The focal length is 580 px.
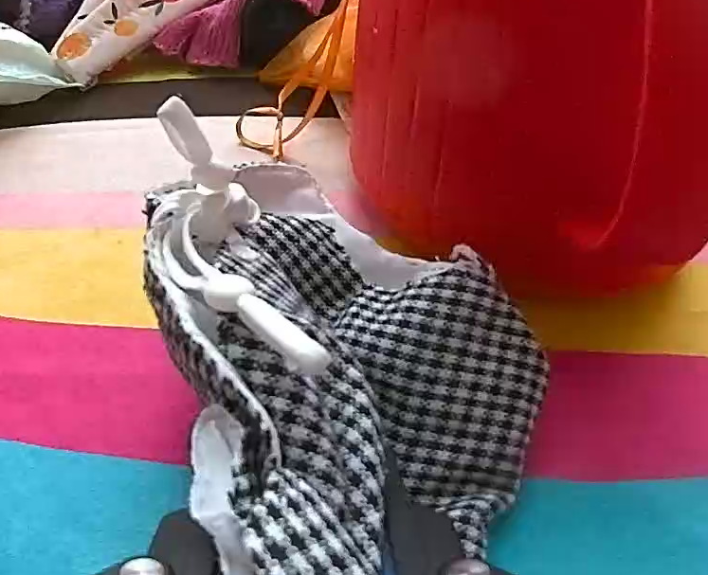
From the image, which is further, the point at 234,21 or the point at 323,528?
the point at 234,21

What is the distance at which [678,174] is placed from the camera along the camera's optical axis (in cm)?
14.9

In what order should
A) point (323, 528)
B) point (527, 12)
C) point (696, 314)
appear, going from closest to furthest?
point (323, 528) → point (527, 12) → point (696, 314)

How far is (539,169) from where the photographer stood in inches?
6.11

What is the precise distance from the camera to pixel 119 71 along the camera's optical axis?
13.66 inches

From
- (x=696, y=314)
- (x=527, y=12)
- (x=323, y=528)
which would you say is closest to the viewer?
(x=323, y=528)

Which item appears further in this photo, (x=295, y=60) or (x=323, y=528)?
(x=295, y=60)

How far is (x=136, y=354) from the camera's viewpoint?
16.4cm

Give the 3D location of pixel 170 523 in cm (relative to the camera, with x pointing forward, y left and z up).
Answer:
(9.0, 3.1, -4.0)

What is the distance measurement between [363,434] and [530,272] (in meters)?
0.098

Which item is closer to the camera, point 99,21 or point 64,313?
point 64,313

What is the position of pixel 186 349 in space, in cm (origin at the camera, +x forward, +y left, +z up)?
(10.6, 3.1, -1.1)

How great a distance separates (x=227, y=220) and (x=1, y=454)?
0.090m

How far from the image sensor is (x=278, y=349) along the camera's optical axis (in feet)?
0.340

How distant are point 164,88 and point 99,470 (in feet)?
0.842

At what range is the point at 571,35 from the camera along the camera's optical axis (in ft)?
0.424

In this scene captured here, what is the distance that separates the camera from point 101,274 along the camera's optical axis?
19.2 cm

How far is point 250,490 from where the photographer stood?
0.090 m

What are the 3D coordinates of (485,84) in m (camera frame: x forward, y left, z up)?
(0.146, -0.035, 0.054)

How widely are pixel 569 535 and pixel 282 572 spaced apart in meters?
0.083

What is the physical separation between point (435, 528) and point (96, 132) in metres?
0.270

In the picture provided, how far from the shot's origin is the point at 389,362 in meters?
0.131

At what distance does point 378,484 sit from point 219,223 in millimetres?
66
